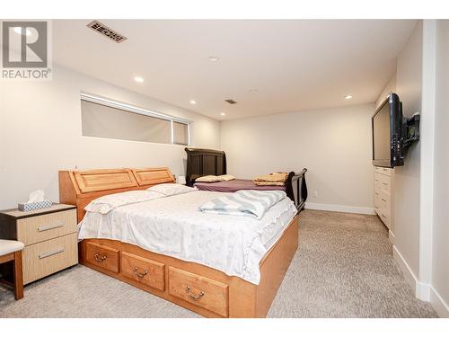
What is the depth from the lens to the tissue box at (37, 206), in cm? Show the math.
Opposite edges: (17, 208), (52, 202)
Physical size across the line of sight ~ 35.9 cm
Size in the image = sqrt((52 - 17)**2 + (208 - 202)**2) = 36 px
Focal length ~ 210 px
Depth = focal length * physical size / size in the image = 210 * 35.9 / 36 = 209.4 cm
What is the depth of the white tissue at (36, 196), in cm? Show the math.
Opposite edges: (28, 198), (45, 198)
Physical size across the line of sight ~ 17.9 cm
Size in the image = 45 - 28 = 17 px
Depth = focal length * physical size / size in the image = 210 * 17.9 / 17 = 221.1 cm
